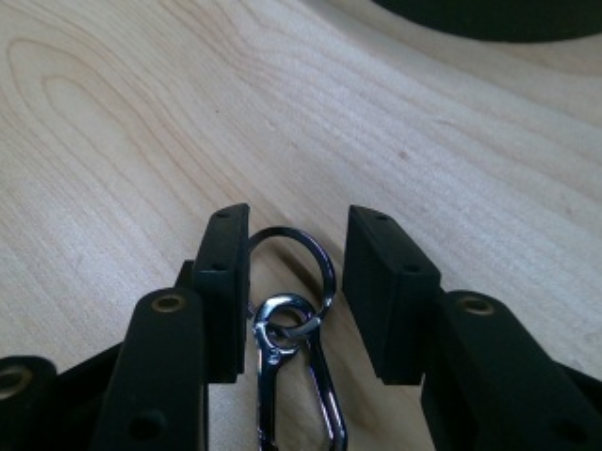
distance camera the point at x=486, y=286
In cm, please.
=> 11.5cm
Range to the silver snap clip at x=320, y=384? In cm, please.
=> 10.9cm
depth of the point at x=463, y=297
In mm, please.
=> 72mm
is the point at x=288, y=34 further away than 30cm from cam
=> no
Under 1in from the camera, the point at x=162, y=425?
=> no
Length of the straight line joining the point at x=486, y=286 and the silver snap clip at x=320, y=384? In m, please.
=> 0.052m
